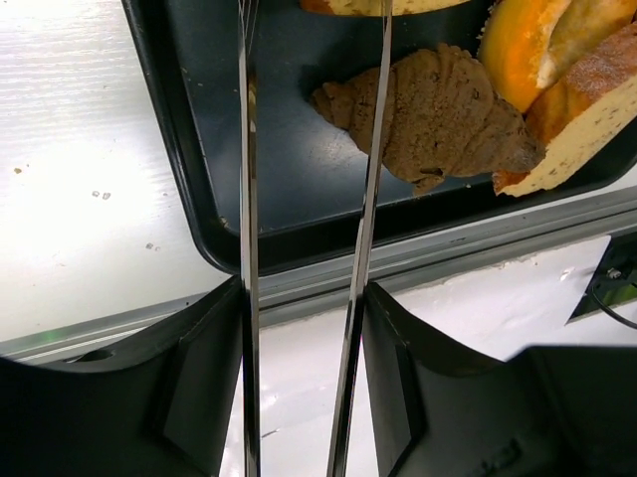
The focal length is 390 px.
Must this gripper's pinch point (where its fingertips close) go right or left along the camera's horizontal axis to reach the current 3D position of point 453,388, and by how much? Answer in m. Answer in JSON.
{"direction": "right", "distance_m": 0.022}

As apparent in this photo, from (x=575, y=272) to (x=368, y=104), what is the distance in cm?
32.0

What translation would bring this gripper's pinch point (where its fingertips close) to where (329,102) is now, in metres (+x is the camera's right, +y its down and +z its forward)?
(0.012, -0.089, 0.054)

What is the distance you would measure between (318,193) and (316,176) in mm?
12

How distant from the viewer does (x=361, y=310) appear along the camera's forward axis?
13.5cm

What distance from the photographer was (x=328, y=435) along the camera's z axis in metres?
0.414

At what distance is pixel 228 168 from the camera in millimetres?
220

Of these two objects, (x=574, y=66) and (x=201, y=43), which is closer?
(x=201, y=43)

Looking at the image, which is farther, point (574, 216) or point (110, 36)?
point (574, 216)

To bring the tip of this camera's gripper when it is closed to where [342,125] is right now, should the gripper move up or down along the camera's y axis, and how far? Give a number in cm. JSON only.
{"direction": "up", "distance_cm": 7.9}

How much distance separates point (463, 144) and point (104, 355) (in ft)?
0.604

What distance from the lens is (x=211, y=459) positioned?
4.05 inches

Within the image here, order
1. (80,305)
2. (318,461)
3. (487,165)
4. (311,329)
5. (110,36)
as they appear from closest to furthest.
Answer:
1. (110,36)
2. (487,165)
3. (80,305)
4. (311,329)
5. (318,461)

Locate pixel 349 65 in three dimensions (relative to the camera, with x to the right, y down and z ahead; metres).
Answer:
(0.017, -0.096, 0.210)

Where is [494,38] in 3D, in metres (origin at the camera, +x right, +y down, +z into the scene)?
(0.095, -0.110, 0.209)

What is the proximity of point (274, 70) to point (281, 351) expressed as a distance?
0.210m

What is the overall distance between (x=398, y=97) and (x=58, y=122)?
0.163 metres

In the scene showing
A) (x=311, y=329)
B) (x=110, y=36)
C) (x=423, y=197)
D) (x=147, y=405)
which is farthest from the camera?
(x=311, y=329)

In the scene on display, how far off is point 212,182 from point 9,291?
0.130 meters

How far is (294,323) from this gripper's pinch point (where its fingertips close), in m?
0.159

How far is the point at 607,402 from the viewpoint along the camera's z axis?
0.100ft

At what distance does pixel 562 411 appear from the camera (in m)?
0.031

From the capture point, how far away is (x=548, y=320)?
42.8cm

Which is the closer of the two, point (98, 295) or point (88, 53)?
point (88, 53)

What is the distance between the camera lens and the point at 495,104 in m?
0.193

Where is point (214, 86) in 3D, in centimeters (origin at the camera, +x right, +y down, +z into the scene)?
(-5.2, -7.8, 19.5)

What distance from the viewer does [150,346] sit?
3.21 inches
